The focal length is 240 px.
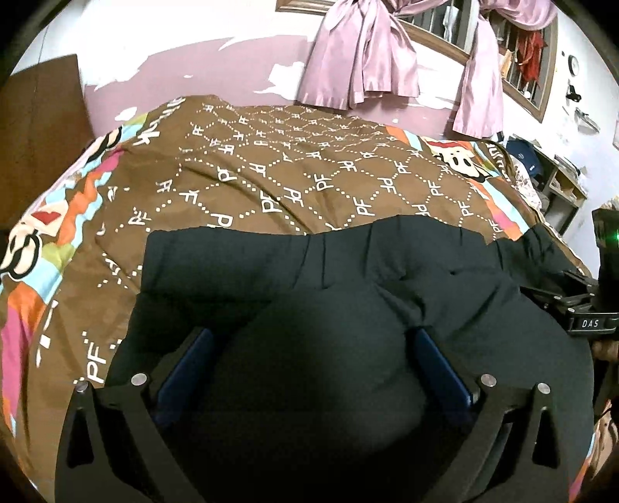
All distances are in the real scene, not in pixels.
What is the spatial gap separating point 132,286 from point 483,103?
4.582 feet

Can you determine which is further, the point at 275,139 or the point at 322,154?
the point at 275,139

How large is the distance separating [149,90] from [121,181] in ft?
2.114

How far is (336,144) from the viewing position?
530 mm

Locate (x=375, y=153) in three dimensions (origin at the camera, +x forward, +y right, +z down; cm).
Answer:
(41.7, 12.3, -20.6)

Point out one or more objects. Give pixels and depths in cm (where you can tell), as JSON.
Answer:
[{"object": "garment", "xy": [348, 279]}, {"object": "bed", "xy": [271, 170], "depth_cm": 33.3}]

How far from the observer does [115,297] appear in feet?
0.540

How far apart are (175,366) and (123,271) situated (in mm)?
169

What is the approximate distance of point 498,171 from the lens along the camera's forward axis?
746 millimetres

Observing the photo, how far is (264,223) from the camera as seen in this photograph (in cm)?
25.9

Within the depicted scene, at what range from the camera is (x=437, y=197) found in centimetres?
37.2

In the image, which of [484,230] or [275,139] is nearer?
[484,230]

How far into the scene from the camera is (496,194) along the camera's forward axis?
64.4 cm

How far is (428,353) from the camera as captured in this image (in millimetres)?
95

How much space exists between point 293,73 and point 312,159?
63.2cm

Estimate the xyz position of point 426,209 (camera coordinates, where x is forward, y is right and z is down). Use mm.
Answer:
(353, 189, -83)

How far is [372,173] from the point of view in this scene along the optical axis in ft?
1.211

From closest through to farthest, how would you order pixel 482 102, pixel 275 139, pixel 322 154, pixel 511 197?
pixel 322 154, pixel 275 139, pixel 511 197, pixel 482 102
